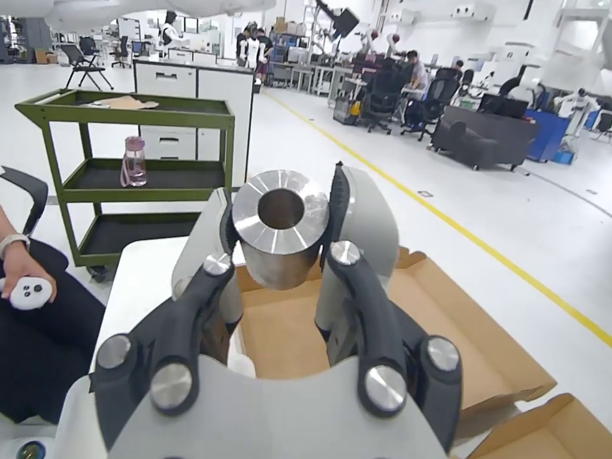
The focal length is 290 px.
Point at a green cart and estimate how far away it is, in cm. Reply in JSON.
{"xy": [172, 181], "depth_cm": 132.1}
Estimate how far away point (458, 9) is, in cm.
511.5
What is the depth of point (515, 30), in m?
4.42
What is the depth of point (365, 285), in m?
0.08
